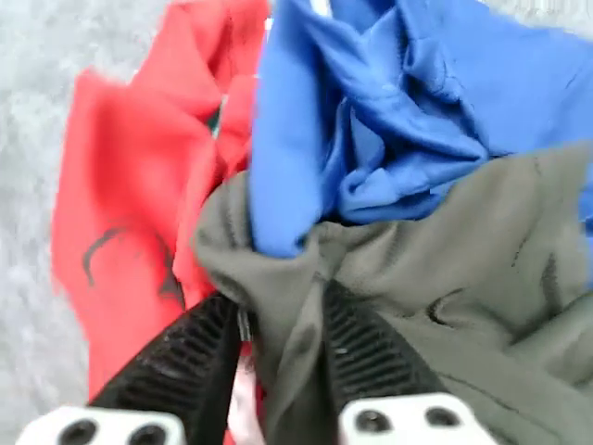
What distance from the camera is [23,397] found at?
181mm

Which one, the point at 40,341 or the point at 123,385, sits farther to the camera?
the point at 40,341

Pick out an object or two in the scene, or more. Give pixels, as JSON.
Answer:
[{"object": "red shirt", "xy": [130, 185]}, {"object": "blue shirt", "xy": [389, 102]}, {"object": "olive shirt", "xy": [445, 277]}]

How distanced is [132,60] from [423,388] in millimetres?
166

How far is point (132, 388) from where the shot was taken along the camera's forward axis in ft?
0.276

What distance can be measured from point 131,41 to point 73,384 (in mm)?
148

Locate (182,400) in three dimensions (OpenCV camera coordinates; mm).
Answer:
(-20, 36, 82)

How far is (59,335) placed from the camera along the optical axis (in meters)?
0.180

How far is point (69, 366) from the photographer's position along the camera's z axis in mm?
181

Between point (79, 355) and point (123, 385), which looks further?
point (79, 355)

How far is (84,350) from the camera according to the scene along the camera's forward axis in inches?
7.06

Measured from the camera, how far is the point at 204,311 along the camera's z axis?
0.362 feet

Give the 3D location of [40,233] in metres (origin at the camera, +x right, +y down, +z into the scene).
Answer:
(-0.103, 0.007, 0.178)

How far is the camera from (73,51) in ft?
0.584

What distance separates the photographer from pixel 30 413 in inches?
7.11

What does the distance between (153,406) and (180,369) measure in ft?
0.035

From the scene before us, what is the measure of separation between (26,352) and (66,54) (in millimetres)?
127

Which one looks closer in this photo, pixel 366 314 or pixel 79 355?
pixel 366 314
